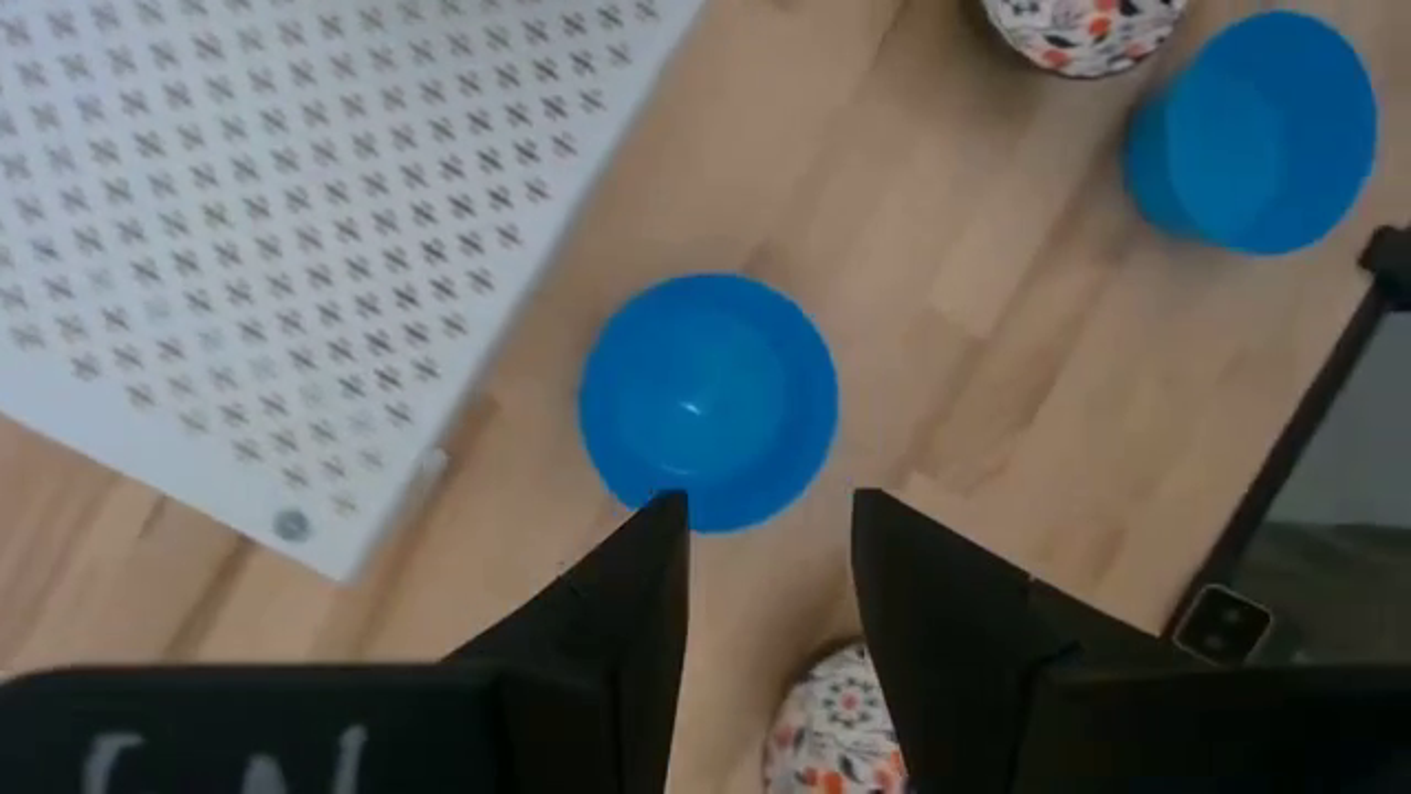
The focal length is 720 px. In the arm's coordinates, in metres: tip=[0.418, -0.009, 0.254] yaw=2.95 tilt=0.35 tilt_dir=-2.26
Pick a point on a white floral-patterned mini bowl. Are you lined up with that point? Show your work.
White floral-patterned mini bowl: at (1081, 36)
Spot straight below the gripper: (645, 422)
Gap right in the picture ~ 0.222 m
Gap up in the picture ~ 0.199 m
Picture right, in the arm's axes = (cos(yaw), sin(yaw)) = (cos(2.95), sin(2.95)) = (-0.982, 0.190)
Picture up, in the arm's axes = (-sin(yaw), cos(yaw)) = (-0.190, -0.982)
Move = gap right * picture right + gap up * picture up = 0.222 * (-0.982, 0.190) + 0.199 * (-0.190, -0.982) = (-0.256, -0.153) m
Target = tip + move = (0.418, -0.009) + (-0.256, -0.153) = (0.162, -0.162) m
Distance to move = sqrt((-0.256)**2 + (-0.153)**2) = 0.298 m
Lined up (within 0.02 m)? 0.298 >= 0.02, so no
